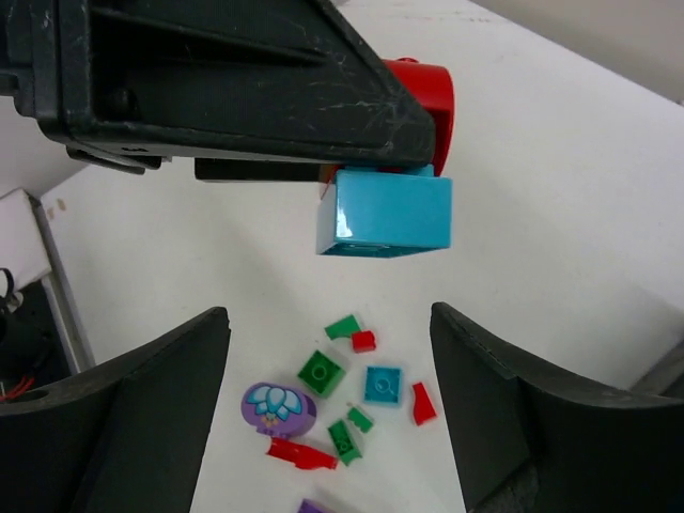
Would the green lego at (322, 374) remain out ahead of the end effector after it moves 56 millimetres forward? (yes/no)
yes
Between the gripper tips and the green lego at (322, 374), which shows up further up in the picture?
In the picture, the gripper tips appear further up.
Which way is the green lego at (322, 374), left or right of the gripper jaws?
For the green lego at (322, 374), it's left.
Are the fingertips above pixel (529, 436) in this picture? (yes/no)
Yes.
